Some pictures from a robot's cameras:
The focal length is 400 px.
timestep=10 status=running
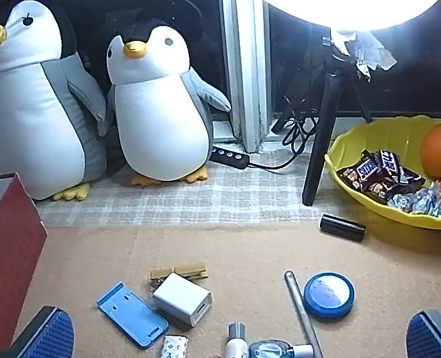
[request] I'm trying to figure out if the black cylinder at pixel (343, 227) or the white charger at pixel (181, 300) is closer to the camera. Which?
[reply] The white charger is the nearer one.
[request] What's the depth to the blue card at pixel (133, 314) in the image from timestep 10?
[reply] About 36.8 cm from the camera.
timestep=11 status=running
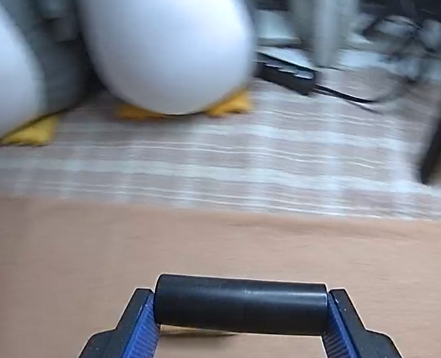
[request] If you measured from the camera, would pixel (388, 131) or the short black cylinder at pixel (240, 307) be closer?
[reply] the short black cylinder at pixel (240, 307)
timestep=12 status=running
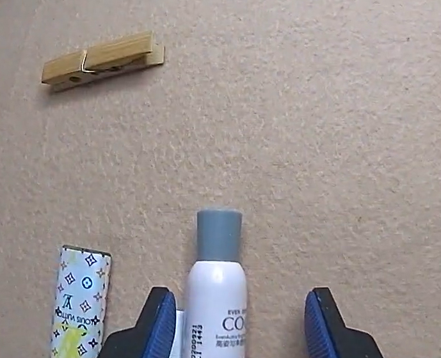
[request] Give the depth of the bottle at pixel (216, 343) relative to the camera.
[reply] I'd say 11.3 cm.
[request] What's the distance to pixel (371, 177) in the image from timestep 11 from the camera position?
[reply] 25.0 cm or so.
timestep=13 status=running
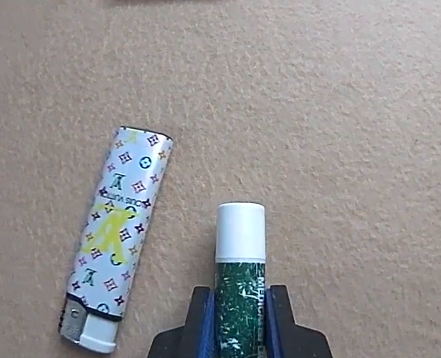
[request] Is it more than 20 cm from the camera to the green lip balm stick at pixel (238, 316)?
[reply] No.
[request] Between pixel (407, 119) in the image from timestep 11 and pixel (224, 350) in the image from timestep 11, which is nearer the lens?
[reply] I'd say pixel (224, 350) in the image from timestep 11.
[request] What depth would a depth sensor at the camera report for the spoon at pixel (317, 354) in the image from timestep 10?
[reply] Close to 31.5 cm.
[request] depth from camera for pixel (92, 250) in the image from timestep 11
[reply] About 24.8 cm from the camera.
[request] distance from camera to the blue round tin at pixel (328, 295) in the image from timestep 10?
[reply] Approximately 35.4 cm.
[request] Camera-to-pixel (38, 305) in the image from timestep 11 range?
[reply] I'd say 22.9 cm.
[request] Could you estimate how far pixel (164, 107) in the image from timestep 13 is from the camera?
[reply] Somewhere near 15.4 cm.
